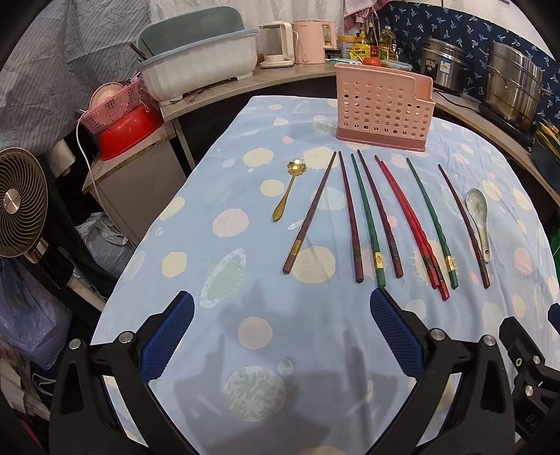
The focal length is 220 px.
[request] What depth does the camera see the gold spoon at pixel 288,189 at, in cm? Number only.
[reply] 29.7
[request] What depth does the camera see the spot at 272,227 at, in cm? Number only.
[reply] 25.5
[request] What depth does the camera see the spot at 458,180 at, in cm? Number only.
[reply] 27.2
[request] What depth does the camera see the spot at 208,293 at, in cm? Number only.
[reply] 20.1
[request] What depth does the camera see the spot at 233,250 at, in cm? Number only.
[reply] 23.5
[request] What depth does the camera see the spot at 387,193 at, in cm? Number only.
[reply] 27.3
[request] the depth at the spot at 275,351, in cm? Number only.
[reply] 16.2
